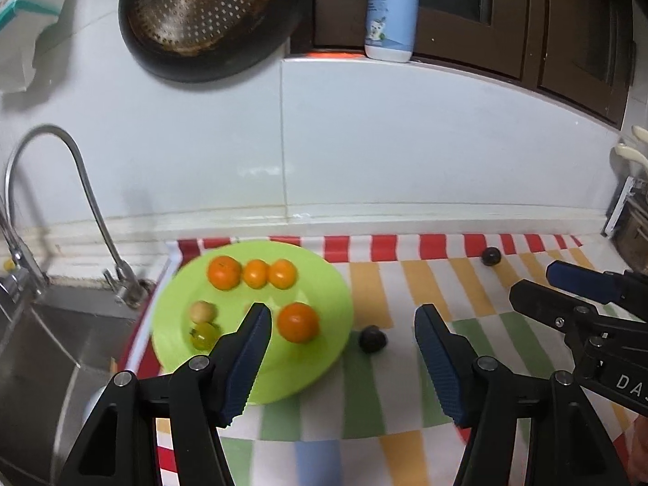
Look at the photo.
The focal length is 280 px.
Does the dark round fruit near [372, 340] surpass 5.8 cm in width? (yes/no)
Answer:
No
I'd like the distance from the camera to the striped cloth near [365, 445].
Answer:
The striped cloth near [365, 445] sits about 18.2 cm away.
Quick check: how far is the lime green plate near [291, 366] from the striped cloth near [365, 445]?
Answer:
Estimated: 9.6 cm.
Looking at this photo, what's the depth of the larger orange near [299, 325]?
Answer:
24.2 cm, roughly.
